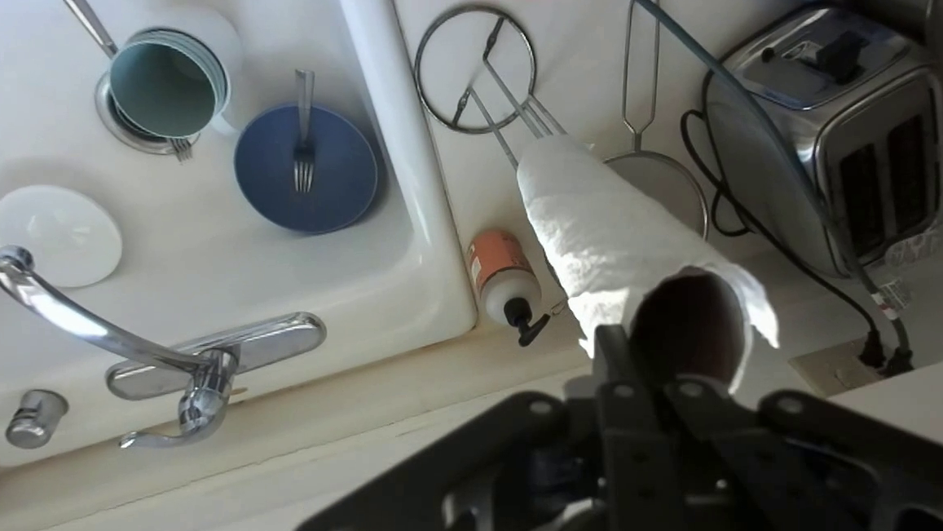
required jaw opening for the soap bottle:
65 mm
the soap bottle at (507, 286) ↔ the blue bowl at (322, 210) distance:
305 mm
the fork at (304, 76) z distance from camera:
651 mm
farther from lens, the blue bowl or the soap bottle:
the blue bowl
